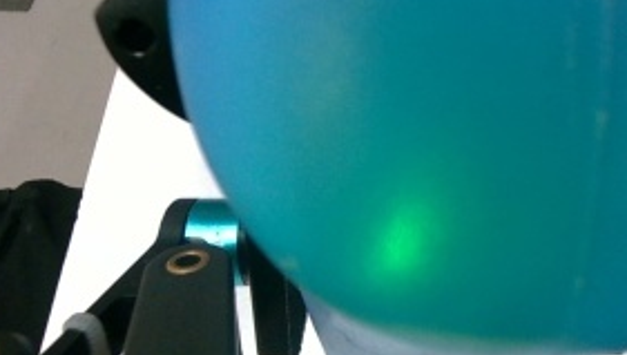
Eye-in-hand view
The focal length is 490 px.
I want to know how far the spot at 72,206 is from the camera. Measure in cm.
I'd say 41.4 centimetres.
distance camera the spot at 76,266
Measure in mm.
Roughly 269 millimetres.
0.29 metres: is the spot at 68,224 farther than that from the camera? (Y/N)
Y.
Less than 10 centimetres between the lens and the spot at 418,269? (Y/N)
Y.
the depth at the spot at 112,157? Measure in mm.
Roughly 297 millimetres from the viewpoint.
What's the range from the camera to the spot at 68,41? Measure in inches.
That's 41.6 inches.
